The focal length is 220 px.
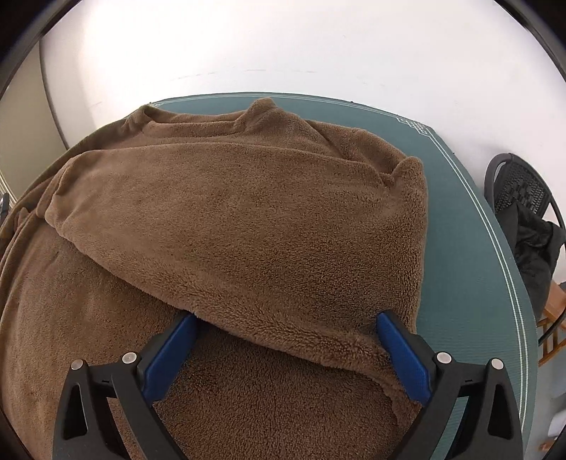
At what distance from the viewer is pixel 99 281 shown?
0.342 feet

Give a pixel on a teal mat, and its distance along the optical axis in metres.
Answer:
(471, 255), 0.146 metres

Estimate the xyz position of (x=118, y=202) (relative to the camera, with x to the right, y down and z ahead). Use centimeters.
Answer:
(-14.0, -3.4, 14.2)

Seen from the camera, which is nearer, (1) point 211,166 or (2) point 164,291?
(2) point 164,291

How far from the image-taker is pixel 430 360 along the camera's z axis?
0.058m

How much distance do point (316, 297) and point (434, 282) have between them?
98mm

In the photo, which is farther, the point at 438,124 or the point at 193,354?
the point at 438,124

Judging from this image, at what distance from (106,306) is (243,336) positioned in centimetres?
9.2

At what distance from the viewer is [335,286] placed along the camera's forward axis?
0.108 metres

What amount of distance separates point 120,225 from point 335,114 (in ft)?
1.072

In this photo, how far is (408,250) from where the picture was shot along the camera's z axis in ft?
0.375

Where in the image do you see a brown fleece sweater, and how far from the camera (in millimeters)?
(248,226), 126 millimeters

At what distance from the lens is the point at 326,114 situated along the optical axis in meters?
0.296

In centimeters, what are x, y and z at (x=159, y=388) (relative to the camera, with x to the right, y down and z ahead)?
(-4.6, 5.3, 5.6)

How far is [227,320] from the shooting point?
0.292 ft

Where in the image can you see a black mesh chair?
[520,191]

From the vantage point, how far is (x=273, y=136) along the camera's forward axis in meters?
0.194

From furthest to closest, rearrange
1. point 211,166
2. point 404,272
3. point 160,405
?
point 211,166 > point 404,272 > point 160,405

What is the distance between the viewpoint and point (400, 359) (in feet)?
0.237

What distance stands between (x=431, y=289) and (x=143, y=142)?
0.335 meters
